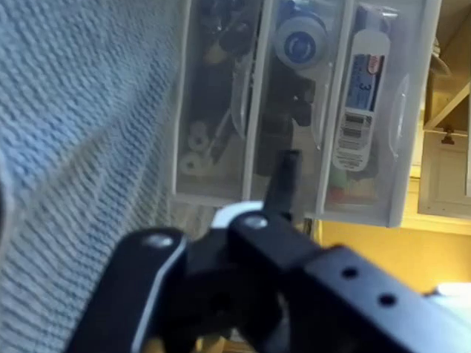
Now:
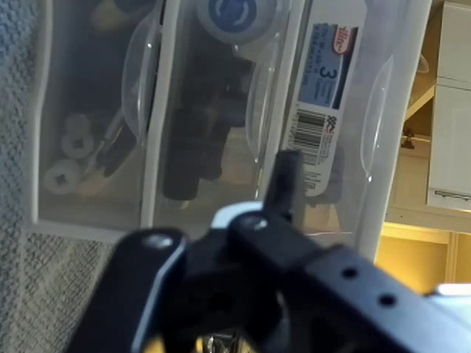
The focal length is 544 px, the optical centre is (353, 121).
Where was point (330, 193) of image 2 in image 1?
[369, 170]
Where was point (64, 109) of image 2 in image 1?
[191, 118]
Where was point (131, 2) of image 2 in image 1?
[230, 44]
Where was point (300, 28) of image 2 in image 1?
[345, 59]
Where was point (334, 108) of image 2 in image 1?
[370, 110]
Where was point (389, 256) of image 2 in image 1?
[434, 249]
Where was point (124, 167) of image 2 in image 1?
[224, 157]
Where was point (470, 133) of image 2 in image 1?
out of view
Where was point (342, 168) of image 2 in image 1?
[377, 152]
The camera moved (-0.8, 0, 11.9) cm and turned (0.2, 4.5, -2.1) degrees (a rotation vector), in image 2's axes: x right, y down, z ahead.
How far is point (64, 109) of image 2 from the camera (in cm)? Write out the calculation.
Match in image 1: (191, 118)
Lens distortion: small
With the camera's turn undone = (191, 118) rotated by (-0.2, -4.5, 2.1) degrees = (143, 113)
Shift in x = 143 − 64 = 79 px
Pixels from centre = 143 − 353 = -210 px
Depth = (focal length × move right − pixels from centre × move ahead) ÷ shift = (544 × (-0.8) − (-210) × 11.9) ÷ 79 = (-435.2 − (-2499)) ÷ 79 = 2063.8 ÷ 79 = 26.1 cm
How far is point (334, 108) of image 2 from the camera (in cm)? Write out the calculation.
Match in image 1: (370, 110)
Lens distortion: small
With the camera's turn undone = (370, 110) rotated by (-0.2, -4.5, 2.1) degrees = (328, 112)
Shift in x = 328 − 334 = -6 px, too small to triangulate
Estimated depth ≈ 25.8 cm
